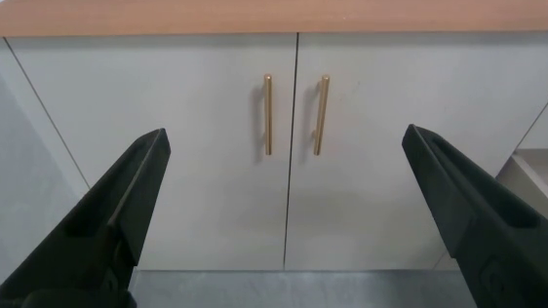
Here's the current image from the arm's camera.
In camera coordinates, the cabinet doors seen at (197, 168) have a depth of 57.1 centimetres.
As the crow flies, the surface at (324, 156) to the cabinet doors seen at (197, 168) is 23.2 centimetres.
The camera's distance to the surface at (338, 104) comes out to 48.5 centimetres.
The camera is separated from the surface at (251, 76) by 44.5 centimetres.
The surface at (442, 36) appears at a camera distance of 41.0 centimetres.
